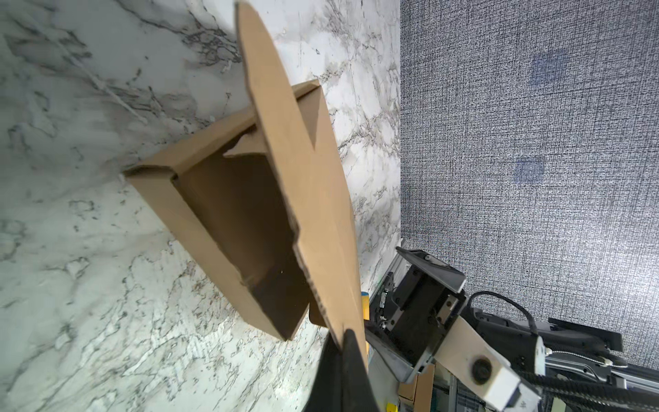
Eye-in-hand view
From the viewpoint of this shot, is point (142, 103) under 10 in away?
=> yes
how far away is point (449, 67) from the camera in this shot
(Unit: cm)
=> That's 66.4 cm.
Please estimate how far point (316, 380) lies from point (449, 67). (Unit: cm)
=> I'd say 80.6 cm.
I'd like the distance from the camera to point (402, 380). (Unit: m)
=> 0.239 m.
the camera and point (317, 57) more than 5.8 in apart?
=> yes
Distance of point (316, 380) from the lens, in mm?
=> I'd say 68 mm.
